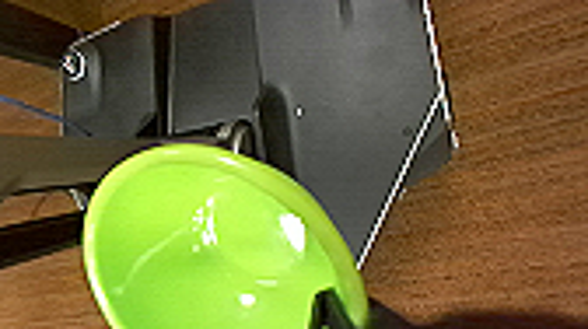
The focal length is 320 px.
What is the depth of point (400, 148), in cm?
38.2
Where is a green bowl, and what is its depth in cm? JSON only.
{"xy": [211, 236], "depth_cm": 16.9}
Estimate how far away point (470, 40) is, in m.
0.616
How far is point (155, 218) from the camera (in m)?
0.159
